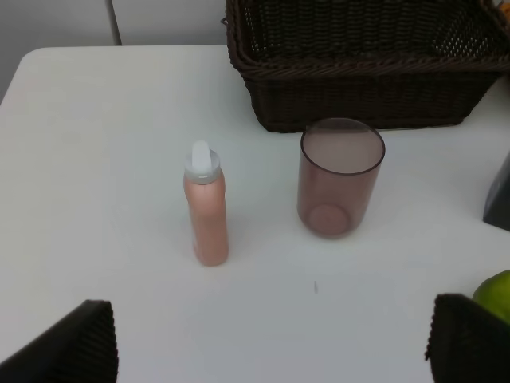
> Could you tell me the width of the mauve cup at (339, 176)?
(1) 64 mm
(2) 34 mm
1
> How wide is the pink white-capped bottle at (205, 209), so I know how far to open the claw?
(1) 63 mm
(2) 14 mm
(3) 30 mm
3
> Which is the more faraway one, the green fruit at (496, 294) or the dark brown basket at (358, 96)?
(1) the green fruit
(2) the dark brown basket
2
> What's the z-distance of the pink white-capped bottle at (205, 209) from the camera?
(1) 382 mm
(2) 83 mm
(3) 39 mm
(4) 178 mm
1
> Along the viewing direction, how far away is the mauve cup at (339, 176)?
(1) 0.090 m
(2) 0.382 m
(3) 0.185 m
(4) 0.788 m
2
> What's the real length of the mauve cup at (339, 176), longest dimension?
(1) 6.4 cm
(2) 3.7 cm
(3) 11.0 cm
3
